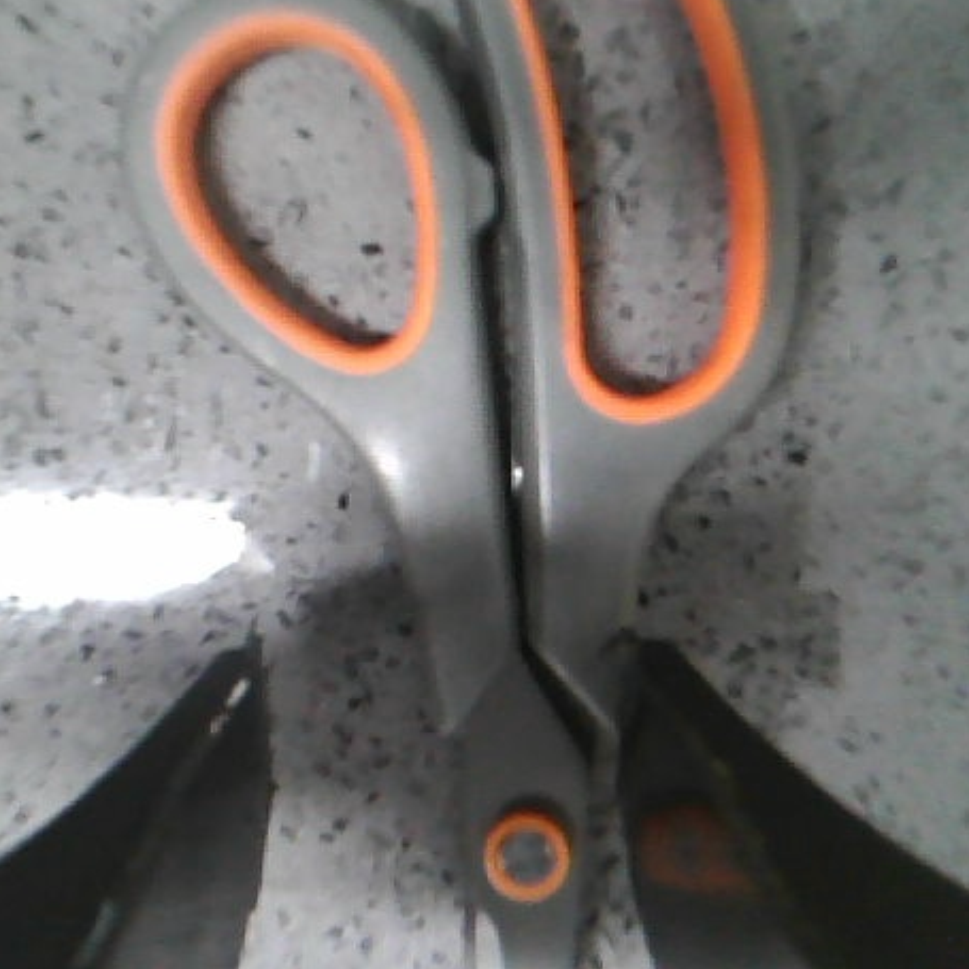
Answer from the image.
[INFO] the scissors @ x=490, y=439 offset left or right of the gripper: Right: 0.005m
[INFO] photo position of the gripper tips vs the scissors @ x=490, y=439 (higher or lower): Lower
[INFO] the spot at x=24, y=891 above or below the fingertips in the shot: Below
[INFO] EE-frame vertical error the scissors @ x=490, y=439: Up: 0.025m
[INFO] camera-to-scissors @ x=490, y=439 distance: 0.130m
